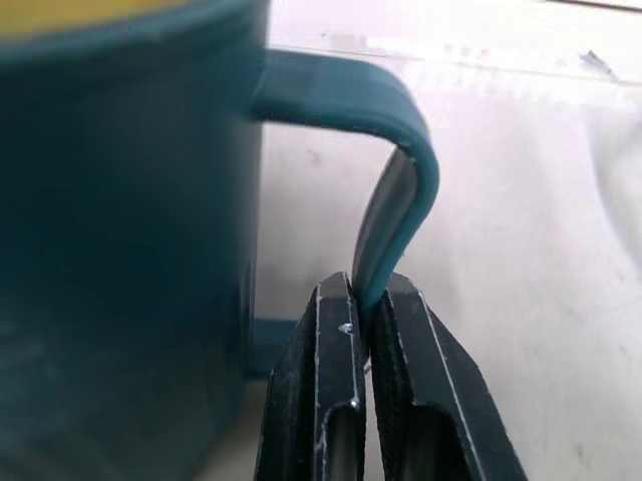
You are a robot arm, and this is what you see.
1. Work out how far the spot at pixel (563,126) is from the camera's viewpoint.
approx. 21.0 cm
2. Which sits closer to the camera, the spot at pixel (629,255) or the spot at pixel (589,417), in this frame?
the spot at pixel (589,417)
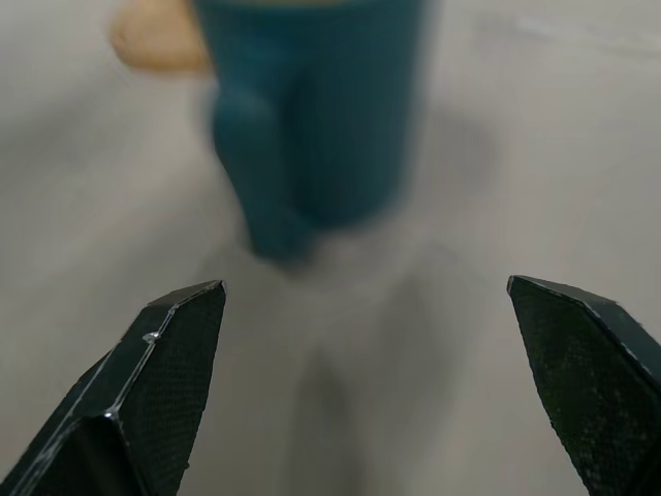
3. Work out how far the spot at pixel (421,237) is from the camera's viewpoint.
approx. 15.1 cm
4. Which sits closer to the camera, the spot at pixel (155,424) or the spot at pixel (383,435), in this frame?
the spot at pixel (155,424)
